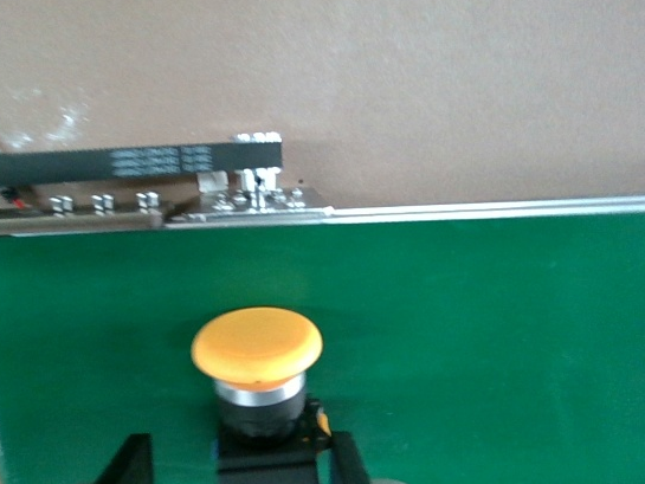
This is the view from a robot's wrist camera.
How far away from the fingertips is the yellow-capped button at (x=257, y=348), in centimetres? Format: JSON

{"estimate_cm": 4.6}

